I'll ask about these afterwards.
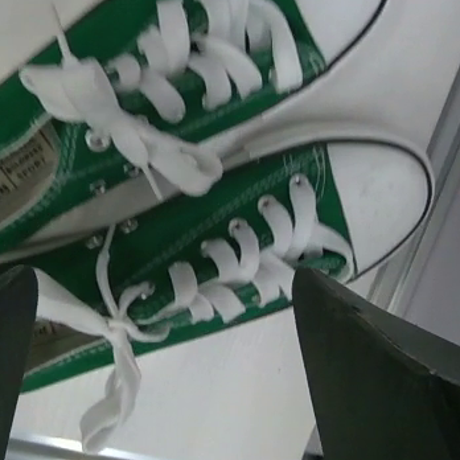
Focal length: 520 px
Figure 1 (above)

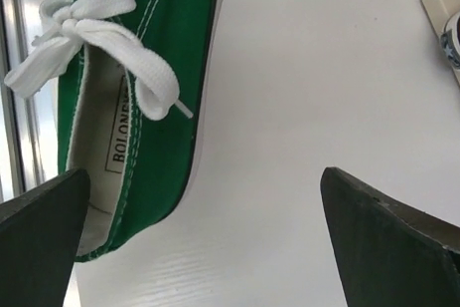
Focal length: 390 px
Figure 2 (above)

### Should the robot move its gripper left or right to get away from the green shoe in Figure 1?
right

